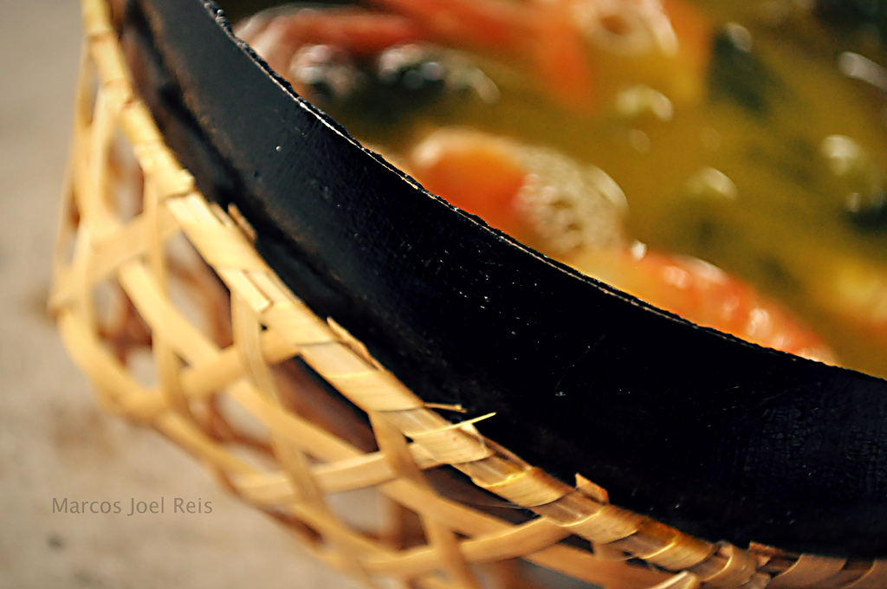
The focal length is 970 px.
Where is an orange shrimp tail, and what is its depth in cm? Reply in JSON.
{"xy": [705, 298], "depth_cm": 10.0}
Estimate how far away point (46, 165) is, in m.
0.15
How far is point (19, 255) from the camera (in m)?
0.14
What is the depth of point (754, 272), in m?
0.11
